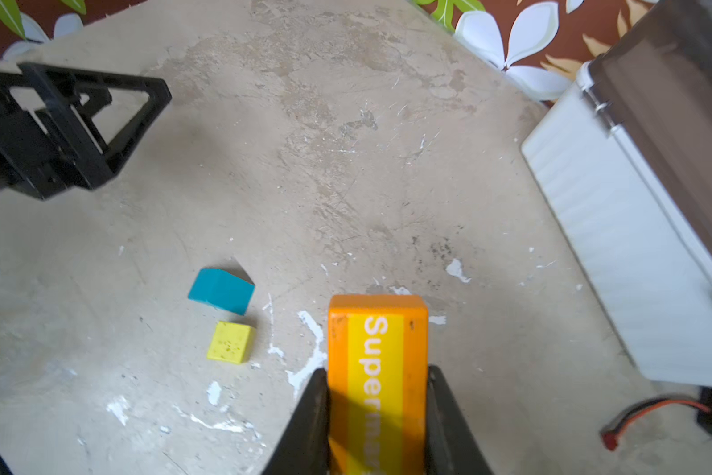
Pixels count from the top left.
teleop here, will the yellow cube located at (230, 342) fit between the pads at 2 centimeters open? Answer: Nope.
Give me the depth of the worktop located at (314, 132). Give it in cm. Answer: Approximately 40.1 centimeters.
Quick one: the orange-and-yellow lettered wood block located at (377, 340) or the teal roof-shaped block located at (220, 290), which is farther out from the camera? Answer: The teal roof-shaped block.
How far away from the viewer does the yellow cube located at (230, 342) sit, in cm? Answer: Approximately 26.6 centimeters.
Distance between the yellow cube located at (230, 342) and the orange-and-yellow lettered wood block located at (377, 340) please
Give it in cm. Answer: Approximately 23.5 centimeters.
